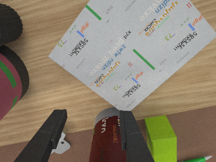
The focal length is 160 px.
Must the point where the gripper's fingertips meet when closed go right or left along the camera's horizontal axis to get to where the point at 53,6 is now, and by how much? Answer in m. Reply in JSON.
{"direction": "left", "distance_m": 0.035}

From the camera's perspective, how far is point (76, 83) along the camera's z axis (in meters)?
0.161

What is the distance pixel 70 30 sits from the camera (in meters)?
0.118

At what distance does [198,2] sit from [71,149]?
0.683ft

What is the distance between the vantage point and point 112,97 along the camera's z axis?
0.468 ft

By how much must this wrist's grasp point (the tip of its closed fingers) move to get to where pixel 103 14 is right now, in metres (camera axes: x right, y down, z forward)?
(0.007, -0.070, 0.002)

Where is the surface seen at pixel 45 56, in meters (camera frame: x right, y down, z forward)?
(-0.059, -0.023, 0.150)

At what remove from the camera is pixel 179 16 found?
0.113 meters

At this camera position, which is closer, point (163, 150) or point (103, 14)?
point (103, 14)

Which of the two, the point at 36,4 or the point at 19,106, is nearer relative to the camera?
the point at 36,4

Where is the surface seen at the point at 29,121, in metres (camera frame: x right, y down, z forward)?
(-0.091, 0.047, 0.183)

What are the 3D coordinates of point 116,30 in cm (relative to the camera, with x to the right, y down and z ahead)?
(0.7, -3.8, 11.7)

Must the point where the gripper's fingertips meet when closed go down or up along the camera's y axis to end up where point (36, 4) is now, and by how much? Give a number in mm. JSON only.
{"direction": "up", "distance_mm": 85}

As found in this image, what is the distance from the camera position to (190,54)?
0.125m

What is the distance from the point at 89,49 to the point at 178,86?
0.098 m

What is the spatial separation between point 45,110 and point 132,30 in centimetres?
12.7

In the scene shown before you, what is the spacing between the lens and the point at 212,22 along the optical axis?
0.443ft

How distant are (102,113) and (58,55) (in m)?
0.078

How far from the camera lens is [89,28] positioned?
0.117 metres

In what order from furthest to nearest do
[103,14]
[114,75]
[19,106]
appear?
[19,106] > [114,75] > [103,14]

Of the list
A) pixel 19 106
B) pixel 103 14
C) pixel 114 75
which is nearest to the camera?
pixel 103 14

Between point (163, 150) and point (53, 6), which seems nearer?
point (53, 6)

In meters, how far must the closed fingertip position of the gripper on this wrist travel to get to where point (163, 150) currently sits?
0.087

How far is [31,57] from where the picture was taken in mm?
150

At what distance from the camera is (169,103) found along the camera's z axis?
170mm

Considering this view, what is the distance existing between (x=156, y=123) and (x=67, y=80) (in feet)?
0.333

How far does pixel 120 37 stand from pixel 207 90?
11.2cm
